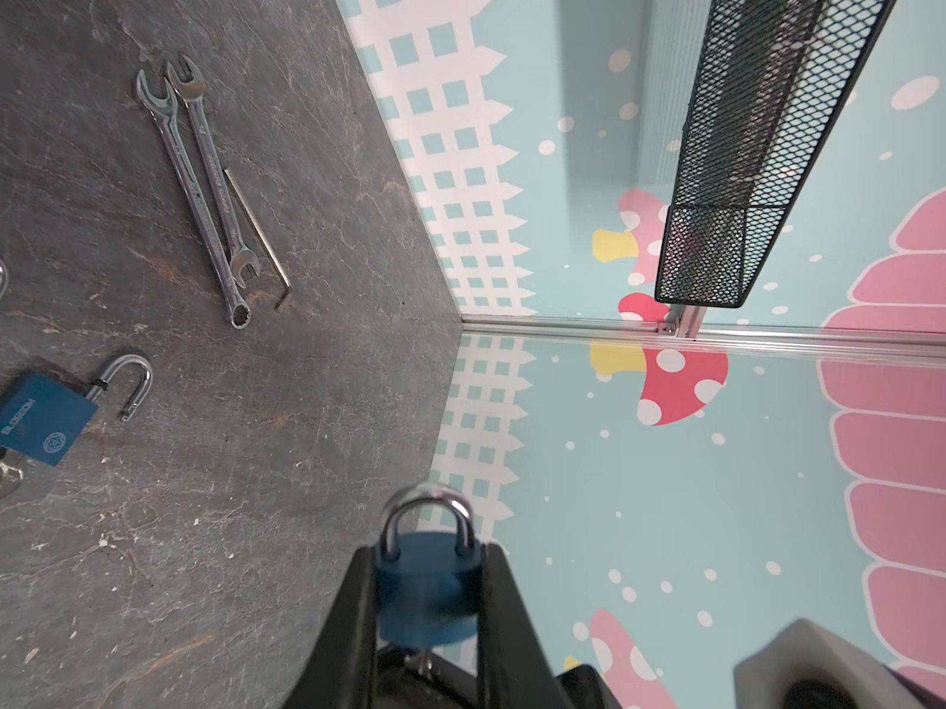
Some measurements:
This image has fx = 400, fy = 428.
[INFO] object width the padlock at pixel <427, 566>: 23 millimeters
[INFO] sensor-to-padlock at pixel <427, 566> distance: 85 millimeters
